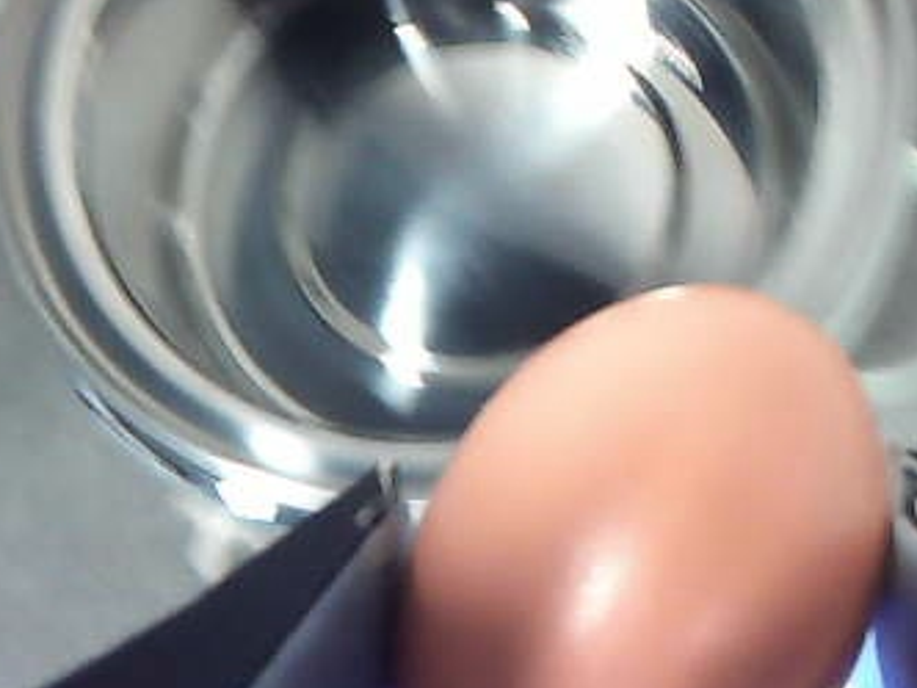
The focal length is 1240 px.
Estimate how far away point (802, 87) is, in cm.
34.9
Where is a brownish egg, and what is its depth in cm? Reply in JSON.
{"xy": [653, 540], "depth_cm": 10.7}
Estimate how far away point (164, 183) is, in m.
0.371
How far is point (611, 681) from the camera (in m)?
0.104
